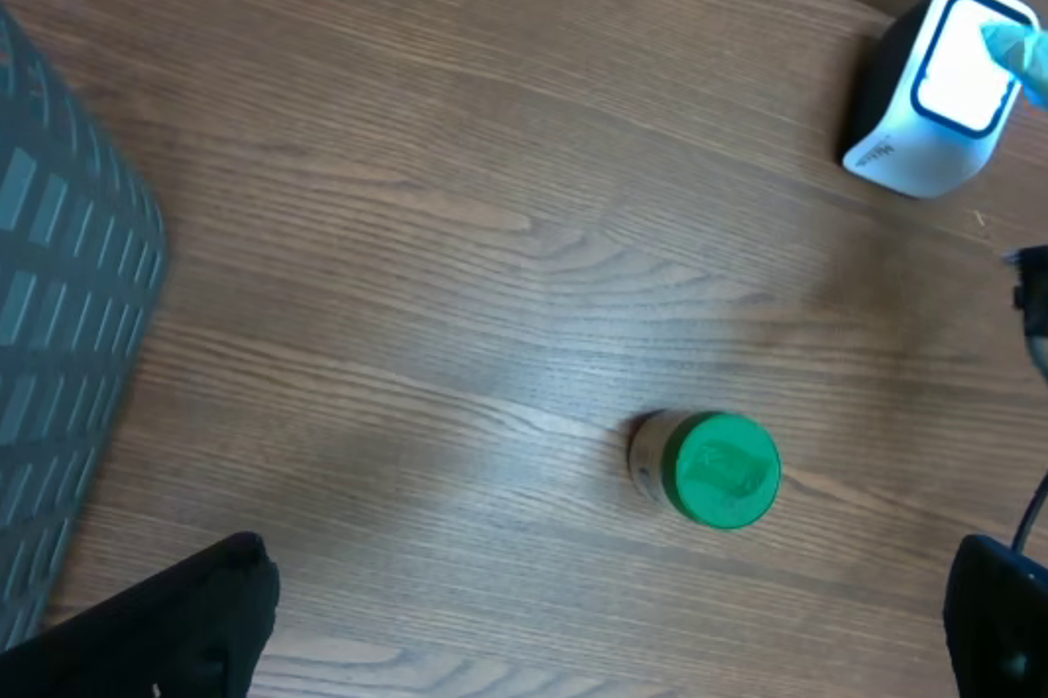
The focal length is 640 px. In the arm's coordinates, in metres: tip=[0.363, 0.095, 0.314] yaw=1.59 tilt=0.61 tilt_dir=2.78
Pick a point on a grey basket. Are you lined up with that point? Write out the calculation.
Grey basket: pixel (61, 258)
Going straight down, the gripper lands at: (456, 448)
Offset right in the picture ≈ -0.157 m
Offset up in the picture ≈ 0.078 m
Picture right, in the arm's axes = (cos(yaw), sin(yaw)) = (cos(1.59), sin(1.59)) = (-0.019, 1.000)
Picture up, in the arm's axes = (-sin(yaw), cos(yaw)) = (-1.000, -0.019)
Move = offset right · picture right + offset up · picture up = -0.157 · (-0.019, 1.000) + 0.078 · (-1.000, -0.019) = (-0.075, -0.158) m
Goal = tip + move = (0.363, 0.095) + (-0.075, -0.158) = (0.288, -0.063) m
Length of the move = √((-0.075)² + (-0.158)²) = 0.175 m
Lined up (within 0.02 m)? 0.175 ≥ 0.02, so no
